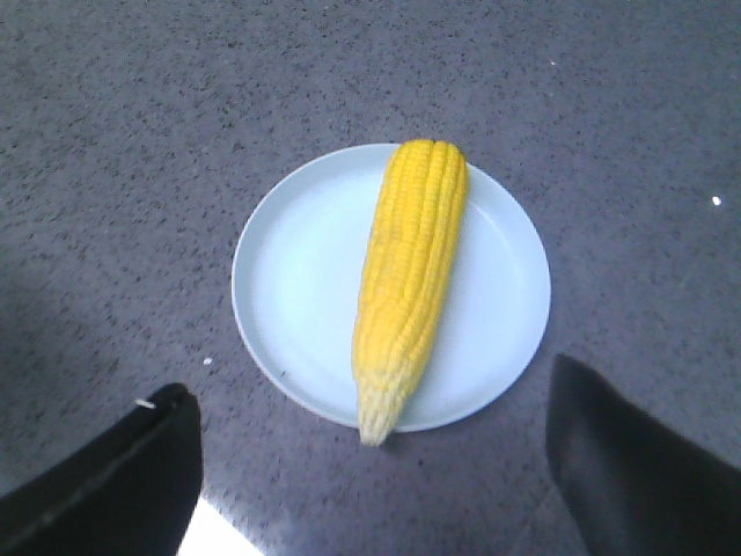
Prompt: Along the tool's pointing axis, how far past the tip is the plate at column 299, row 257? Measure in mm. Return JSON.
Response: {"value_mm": 234}

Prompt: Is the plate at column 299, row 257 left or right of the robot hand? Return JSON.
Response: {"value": "left"}

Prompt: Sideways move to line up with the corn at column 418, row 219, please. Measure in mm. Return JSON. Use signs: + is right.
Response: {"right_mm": 24}

